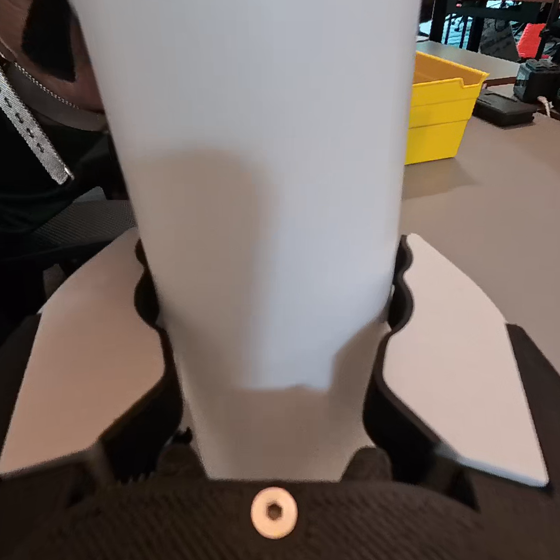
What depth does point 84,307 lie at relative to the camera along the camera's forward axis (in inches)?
3.56

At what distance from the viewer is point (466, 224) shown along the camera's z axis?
37.4 cm

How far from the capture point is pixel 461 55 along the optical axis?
0.925 m

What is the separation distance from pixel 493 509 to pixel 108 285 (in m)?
0.090

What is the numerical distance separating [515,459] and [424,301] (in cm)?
3.9

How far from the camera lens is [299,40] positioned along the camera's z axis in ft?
0.198

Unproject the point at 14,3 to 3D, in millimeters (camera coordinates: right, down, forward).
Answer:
(-98, -103, 132)

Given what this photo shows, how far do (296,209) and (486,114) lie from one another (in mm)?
641

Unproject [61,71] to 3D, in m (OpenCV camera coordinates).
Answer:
(-0.067, -0.064, 0.111)

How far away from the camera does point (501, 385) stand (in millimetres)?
76

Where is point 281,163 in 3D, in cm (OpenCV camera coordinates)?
(0.0, -2.3, 7.1)

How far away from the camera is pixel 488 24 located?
290.1cm

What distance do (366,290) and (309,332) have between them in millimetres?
18

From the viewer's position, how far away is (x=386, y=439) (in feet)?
0.251

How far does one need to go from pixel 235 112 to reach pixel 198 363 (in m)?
0.069

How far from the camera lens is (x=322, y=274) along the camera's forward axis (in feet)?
0.288

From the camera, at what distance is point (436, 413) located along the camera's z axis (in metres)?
0.070
